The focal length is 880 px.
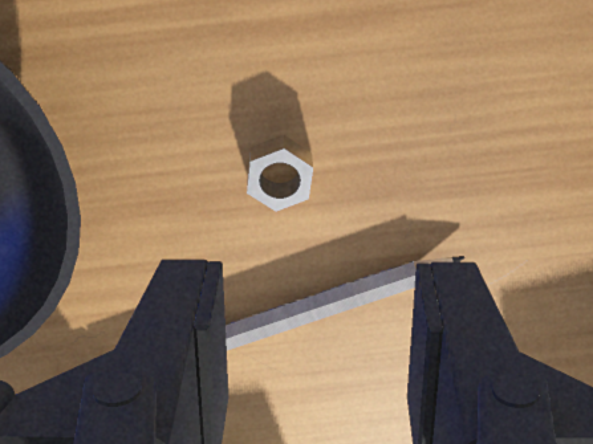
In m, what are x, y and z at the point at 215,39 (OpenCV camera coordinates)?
(-0.020, -0.044, 0.215)

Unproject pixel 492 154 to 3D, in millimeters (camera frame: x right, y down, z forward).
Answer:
(53, -18, 233)

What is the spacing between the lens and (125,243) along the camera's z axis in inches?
9.65

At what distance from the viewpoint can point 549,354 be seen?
0.27m

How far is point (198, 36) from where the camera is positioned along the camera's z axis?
21.5 cm

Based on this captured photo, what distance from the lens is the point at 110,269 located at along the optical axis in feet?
0.82

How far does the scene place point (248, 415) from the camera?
280 millimetres

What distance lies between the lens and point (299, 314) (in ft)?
0.82

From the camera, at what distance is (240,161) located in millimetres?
233

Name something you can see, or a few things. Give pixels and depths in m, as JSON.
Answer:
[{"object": "pencil", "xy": [325, 304], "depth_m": 0.249}, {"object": "nut", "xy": [280, 191], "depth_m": 0.232}]

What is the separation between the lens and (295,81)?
8.71 inches
